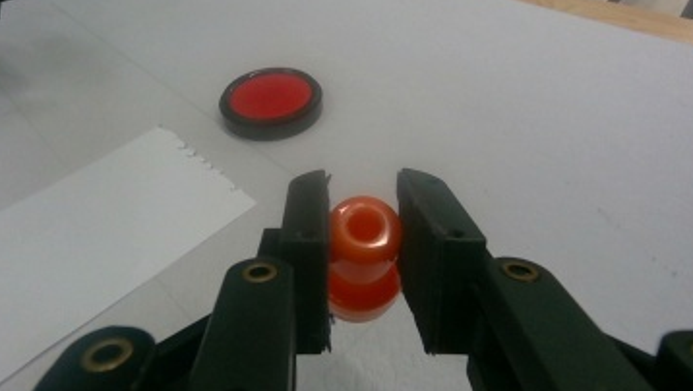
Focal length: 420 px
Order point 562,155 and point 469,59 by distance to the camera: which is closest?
point 562,155
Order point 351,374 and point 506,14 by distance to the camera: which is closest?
point 351,374
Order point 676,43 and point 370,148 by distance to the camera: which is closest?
point 370,148
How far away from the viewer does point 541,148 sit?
0.253 meters
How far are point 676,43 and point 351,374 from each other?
0.355 meters
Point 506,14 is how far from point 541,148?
0.188 meters
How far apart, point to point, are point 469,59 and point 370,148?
0.131 meters
